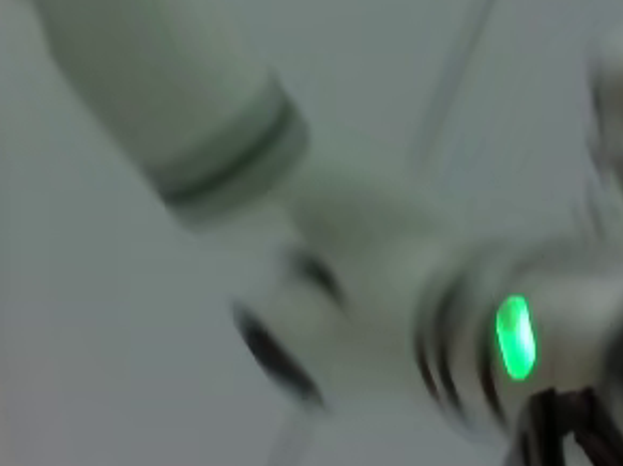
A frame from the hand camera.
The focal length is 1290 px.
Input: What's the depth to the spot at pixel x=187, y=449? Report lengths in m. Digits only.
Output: 0.710
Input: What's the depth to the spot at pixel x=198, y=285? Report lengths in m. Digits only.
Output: 0.703
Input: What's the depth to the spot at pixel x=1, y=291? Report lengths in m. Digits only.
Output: 0.698
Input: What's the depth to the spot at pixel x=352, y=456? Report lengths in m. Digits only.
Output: 0.718
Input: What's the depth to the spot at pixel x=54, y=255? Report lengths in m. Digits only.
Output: 0.698
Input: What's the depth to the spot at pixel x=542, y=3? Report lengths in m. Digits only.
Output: 0.702
